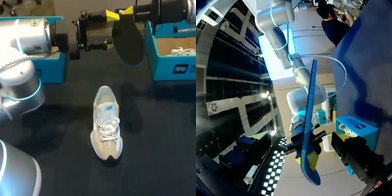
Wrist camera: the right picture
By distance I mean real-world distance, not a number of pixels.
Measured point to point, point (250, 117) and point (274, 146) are 10.2 feet apart.
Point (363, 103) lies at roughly 1.4 feet from the camera.
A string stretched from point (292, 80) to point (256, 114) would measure 14.5 feet.
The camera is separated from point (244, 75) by 14.3 feet.
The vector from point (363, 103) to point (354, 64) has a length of 0.9 feet.
